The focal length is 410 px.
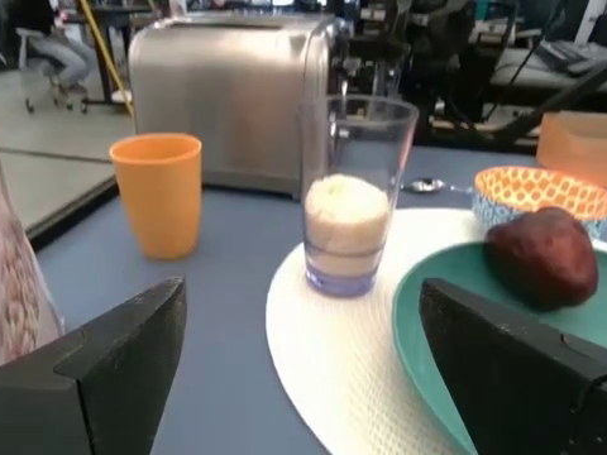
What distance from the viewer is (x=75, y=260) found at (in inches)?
14.67

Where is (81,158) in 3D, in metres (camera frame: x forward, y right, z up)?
(2.994, -1.696, 0.527)

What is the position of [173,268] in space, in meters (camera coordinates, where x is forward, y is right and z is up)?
(0.375, -0.122, -0.039)

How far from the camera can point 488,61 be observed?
0.959 meters

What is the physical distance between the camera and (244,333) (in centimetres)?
30.7

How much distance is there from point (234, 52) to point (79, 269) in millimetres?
283

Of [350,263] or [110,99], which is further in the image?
[110,99]

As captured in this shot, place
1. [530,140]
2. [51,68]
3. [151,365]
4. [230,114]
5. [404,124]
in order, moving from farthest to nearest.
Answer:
1. [51,68]
2. [530,140]
3. [230,114]
4. [404,124]
5. [151,365]

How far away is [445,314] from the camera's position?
3.97 inches

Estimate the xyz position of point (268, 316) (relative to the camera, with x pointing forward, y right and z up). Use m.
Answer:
(0.321, -0.028, -0.070)

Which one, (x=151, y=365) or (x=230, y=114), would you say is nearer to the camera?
(x=151, y=365)

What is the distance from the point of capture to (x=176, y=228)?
365 mm

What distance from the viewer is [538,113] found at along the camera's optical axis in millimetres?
677

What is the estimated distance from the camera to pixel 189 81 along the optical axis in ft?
1.541

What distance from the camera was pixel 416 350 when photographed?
278mm

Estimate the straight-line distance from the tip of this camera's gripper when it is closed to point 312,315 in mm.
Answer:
222

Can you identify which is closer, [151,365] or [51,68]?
[151,365]

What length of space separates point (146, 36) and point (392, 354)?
44.2 cm

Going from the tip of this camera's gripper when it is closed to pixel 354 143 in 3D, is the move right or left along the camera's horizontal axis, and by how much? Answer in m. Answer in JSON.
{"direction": "right", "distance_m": 0.032}

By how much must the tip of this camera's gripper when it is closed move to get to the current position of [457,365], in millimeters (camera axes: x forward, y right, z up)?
(-13, 35, -11)

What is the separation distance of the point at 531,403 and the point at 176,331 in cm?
7.4

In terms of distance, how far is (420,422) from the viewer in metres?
0.248

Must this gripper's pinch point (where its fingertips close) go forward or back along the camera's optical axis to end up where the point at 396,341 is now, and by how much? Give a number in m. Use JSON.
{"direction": "forward", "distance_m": 0.141}

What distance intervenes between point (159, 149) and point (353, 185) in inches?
7.79

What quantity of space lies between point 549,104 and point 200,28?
0.540 metres

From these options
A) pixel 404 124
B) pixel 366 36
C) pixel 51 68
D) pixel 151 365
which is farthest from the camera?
pixel 51 68

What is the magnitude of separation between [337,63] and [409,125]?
27.9 centimetres
